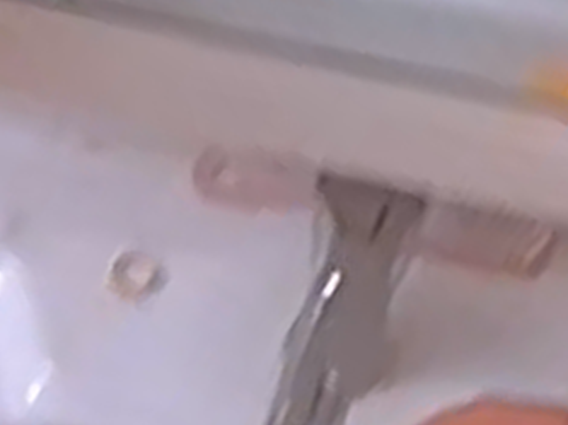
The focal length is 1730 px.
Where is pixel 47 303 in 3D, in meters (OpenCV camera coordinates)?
(-0.118, 0.045, 0.859)

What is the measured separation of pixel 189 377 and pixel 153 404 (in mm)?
23

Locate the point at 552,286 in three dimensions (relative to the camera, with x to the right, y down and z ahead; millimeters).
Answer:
(122, 34, 810)

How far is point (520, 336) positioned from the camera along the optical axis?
81.7cm

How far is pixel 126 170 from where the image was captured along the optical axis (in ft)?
2.796

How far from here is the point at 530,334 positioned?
0.817m

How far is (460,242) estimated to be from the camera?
0.770m

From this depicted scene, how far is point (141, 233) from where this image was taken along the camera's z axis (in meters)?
0.861

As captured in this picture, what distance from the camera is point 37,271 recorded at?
2.814 feet

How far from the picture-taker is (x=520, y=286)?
0.805 meters

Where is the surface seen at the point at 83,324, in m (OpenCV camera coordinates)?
(-0.100, 0.056, 0.862)

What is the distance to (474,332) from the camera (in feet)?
2.651

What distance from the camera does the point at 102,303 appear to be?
0.864 metres
